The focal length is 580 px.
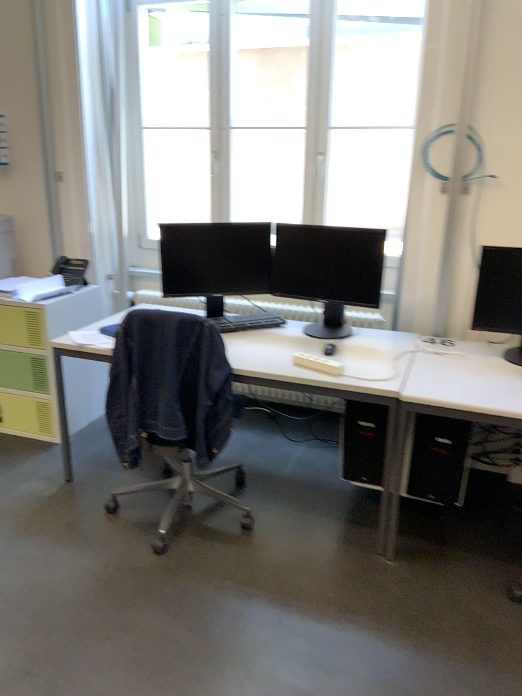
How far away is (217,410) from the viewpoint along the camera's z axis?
7.77 ft

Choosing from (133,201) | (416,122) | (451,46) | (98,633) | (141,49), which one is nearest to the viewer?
(98,633)

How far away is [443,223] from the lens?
2.76m

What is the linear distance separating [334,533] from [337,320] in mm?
992

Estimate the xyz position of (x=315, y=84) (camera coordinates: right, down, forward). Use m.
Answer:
(0.32, -1.46, 3.30)

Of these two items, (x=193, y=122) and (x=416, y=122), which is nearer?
(x=416, y=122)

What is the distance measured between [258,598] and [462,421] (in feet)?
3.64

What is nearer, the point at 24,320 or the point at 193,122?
the point at 24,320

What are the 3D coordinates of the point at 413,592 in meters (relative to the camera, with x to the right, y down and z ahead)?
(0.57, 0.94, 2.17)

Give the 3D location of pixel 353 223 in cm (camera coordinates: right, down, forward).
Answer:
(55, -69, 342)

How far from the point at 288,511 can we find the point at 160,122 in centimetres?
295

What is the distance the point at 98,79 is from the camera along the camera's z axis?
353cm

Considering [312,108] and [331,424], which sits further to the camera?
[331,424]

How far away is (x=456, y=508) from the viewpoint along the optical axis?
105 inches

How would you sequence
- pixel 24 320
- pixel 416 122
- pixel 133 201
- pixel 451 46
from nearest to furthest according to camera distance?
pixel 451 46, pixel 416 122, pixel 24 320, pixel 133 201

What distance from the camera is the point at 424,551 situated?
7.84 feet

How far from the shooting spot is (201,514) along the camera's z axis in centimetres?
260

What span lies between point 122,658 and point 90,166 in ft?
8.85

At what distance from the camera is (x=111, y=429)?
2420 millimetres

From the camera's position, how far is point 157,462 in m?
2.97

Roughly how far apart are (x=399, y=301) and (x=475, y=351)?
473 mm

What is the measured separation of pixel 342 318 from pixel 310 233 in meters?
0.46

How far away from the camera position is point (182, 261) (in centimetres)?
282
